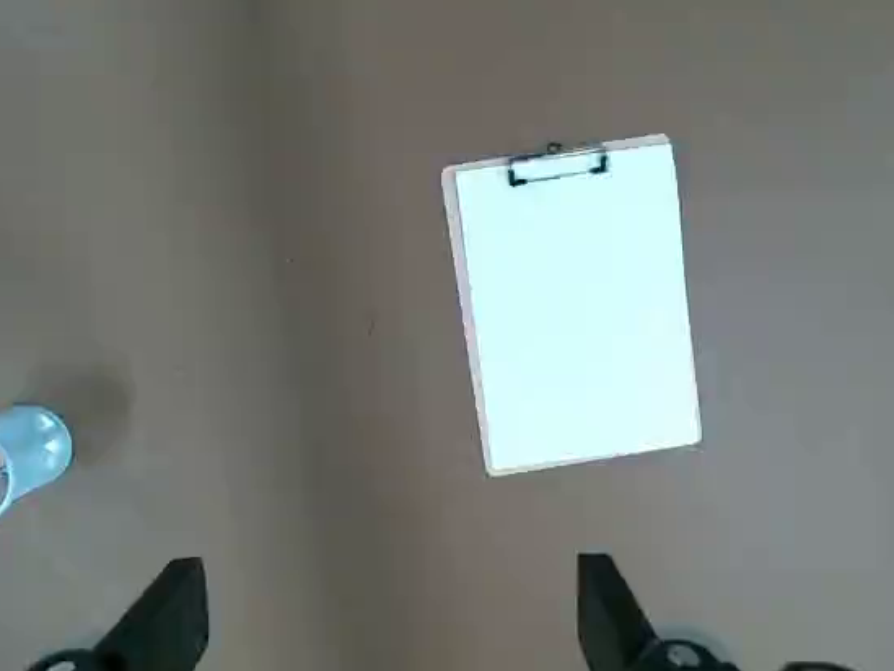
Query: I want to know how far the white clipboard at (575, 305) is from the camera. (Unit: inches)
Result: It's about 24.4 in away.
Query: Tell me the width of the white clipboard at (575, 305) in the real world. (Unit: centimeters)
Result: I'd estimate 22.3 cm.
